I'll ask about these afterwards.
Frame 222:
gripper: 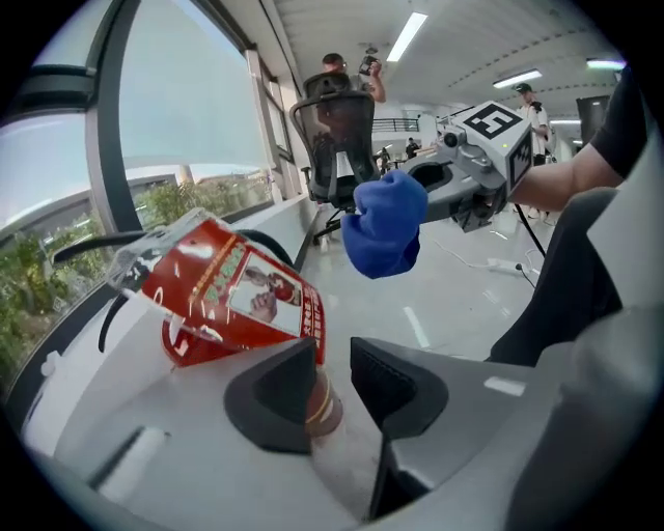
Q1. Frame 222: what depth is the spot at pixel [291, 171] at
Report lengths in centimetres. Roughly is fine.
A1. 226 cm

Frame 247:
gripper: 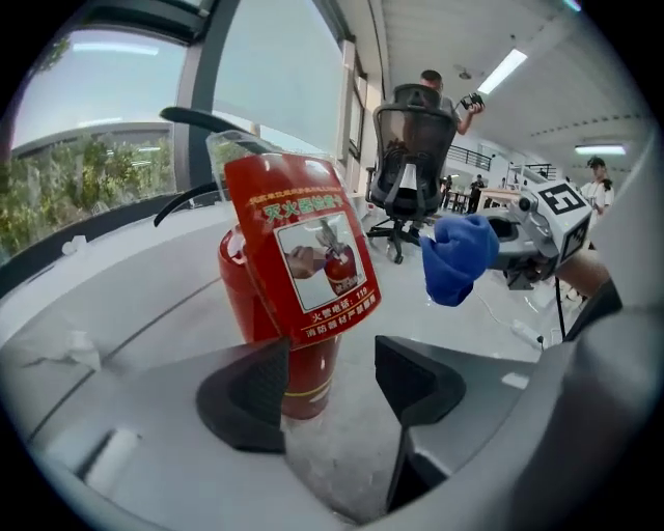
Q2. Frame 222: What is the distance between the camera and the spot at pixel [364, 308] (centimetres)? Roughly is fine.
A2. 60 cm

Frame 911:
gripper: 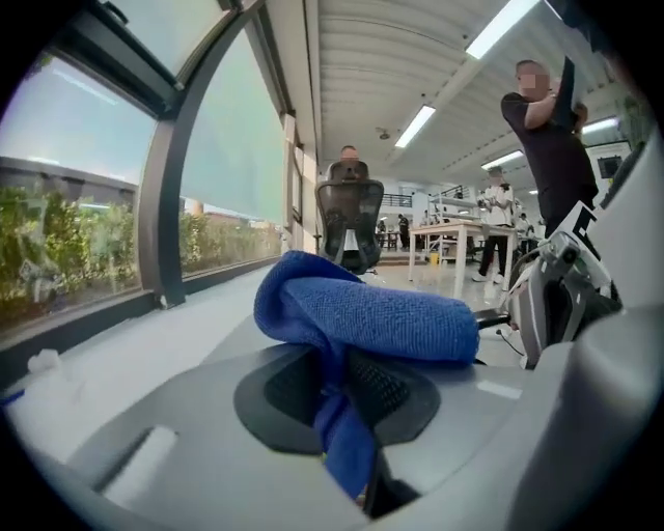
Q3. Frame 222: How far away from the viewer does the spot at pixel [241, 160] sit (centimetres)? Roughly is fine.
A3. 100 cm

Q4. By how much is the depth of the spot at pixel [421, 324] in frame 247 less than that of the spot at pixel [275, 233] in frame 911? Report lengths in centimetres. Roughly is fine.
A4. 106 cm

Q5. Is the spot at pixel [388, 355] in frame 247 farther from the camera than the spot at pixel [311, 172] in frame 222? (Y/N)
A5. N

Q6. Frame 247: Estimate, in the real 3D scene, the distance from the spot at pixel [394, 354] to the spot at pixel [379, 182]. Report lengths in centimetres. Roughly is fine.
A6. 112 cm

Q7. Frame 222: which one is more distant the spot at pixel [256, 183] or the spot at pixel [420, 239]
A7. The spot at pixel [256, 183]

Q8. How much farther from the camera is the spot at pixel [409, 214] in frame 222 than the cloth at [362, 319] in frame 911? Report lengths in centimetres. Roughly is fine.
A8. 3 cm

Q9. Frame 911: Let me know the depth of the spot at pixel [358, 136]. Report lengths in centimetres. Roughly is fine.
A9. 281 cm

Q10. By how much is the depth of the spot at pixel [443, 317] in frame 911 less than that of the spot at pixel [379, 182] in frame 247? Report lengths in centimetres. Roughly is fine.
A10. 90 cm

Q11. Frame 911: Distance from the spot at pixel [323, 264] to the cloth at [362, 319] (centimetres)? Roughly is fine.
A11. 4 cm

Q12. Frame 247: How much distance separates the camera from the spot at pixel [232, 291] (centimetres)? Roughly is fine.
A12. 11 cm

